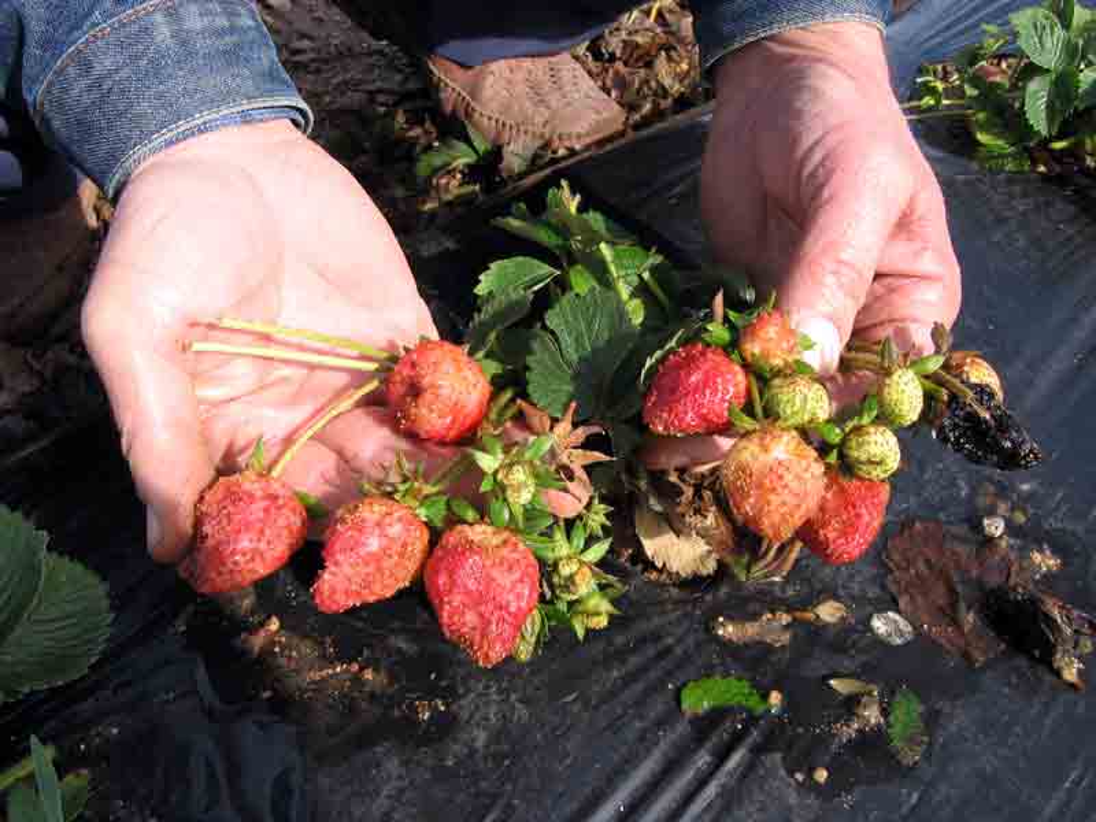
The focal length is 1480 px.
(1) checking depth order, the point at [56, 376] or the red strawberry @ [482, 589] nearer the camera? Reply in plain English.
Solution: The red strawberry @ [482, 589] sits closer.
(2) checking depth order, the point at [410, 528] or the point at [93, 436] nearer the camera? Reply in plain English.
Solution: The point at [410, 528] sits closer.
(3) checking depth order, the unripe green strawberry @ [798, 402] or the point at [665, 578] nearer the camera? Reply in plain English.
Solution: The unripe green strawberry @ [798, 402] sits closer.
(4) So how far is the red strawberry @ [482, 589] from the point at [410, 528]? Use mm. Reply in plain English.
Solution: Estimated: 25 mm.
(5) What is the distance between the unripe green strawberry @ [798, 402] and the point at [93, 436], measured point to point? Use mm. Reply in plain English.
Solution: approx 231 mm
